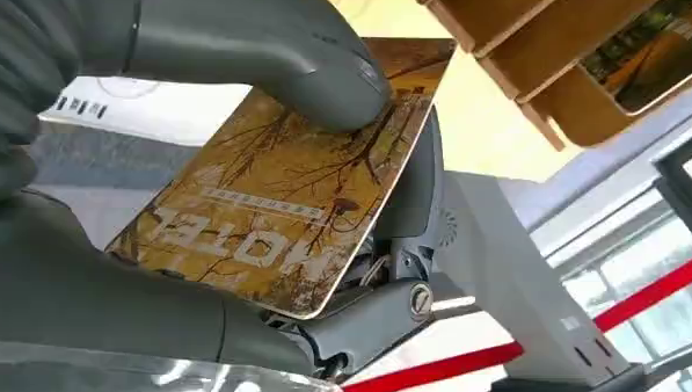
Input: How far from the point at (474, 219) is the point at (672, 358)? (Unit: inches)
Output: That's roughly 85.9 in.
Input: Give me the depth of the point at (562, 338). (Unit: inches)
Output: The depth is 41.4 in.
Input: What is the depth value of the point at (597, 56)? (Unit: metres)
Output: 0.150 m from the camera.
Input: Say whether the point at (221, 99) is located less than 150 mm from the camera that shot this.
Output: No.
